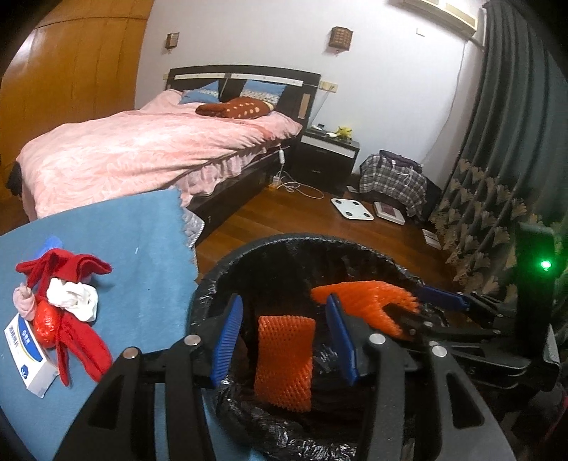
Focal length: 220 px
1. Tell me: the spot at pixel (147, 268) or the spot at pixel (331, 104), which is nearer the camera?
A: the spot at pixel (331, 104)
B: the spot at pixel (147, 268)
B: the spot at pixel (147, 268)
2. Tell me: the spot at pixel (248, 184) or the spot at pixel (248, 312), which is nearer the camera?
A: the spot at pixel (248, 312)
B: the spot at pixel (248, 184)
A: the spot at pixel (248, 312)
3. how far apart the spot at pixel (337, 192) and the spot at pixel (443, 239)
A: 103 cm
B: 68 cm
A: 103 cm
